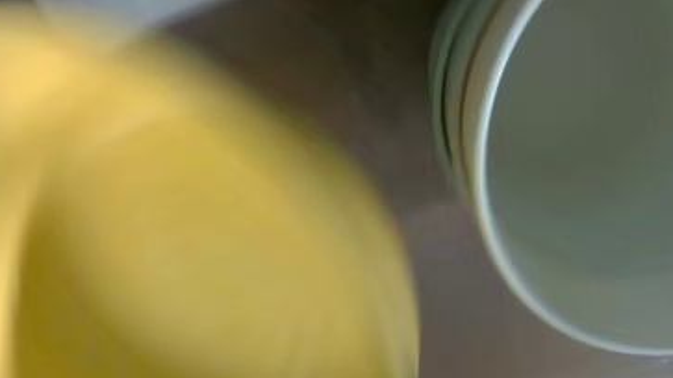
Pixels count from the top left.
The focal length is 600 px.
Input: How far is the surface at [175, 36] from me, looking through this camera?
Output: It's roughly 8.3 inches from the lens.
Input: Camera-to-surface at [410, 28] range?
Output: 8.3 inches or so.
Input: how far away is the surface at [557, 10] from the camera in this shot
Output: 8.1 inches.
